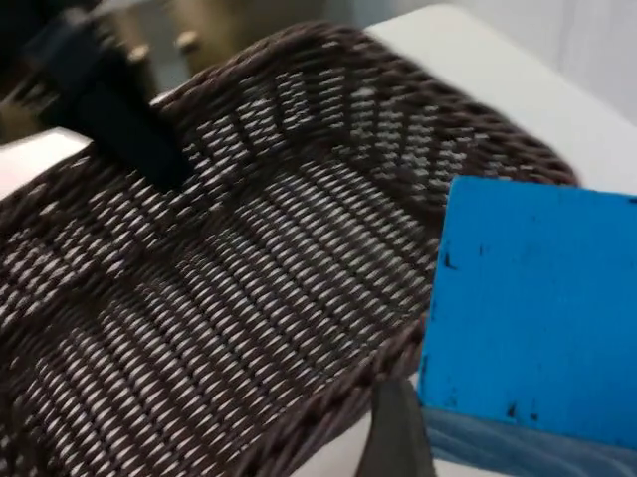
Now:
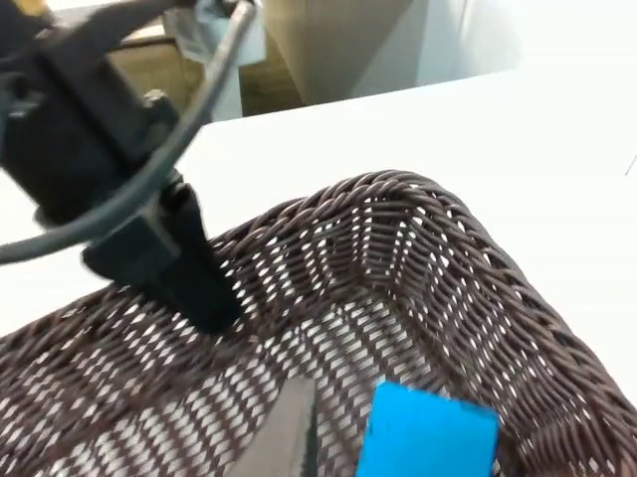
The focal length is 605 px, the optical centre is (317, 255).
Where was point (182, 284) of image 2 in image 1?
[119, 141]
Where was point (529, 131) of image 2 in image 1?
[456, 51]
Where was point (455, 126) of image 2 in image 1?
hidden
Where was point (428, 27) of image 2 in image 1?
out of view
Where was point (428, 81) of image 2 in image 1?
hidden
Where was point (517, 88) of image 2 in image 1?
[438, 18]
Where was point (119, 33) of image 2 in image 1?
out of view
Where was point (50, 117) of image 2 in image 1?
out of view
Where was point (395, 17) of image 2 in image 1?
out of view
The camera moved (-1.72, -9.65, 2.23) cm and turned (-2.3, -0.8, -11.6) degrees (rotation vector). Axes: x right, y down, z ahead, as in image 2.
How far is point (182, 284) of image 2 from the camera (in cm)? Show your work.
Match in image 1: (119, 141)
Lens distortion: small
Corrected for the turn = (119, 141) rotated by (2.3, 0.8, 11.6) degrees = (156, 79)
Disparity in y = 79 - 284 = -205 px
Pixels from centre = 79 - 255 = -176 px
Depth = (focal length * move down - pixels from centre * move ahead) / disparity = (605 * (-9.65) - (-176) * 2.23) / (-205) = (-5838.25 - (-392.48)) / (-205) = -5445.77 / (-205) = 26.6 cm
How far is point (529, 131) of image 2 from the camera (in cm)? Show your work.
Match in image 1: (456, 51)
Lens distortion: small
Corrected for the turn = (456, 51) rotated by (2.3, 0.8, 11.6) degrees = (508, 57)
Disparity in y = 57 - 131 = -74 px
Pixels from centre = 57 - 255 = -198 px
Depth = (focal length * move down - pixels from centre * move ahead) / disparity = (605 * (-9.65) - (-198) * 2.23) / (-74) = (-5838.25 - (-441.54)) / (-74) = -5396.71 / (-74) = 72.9 cm
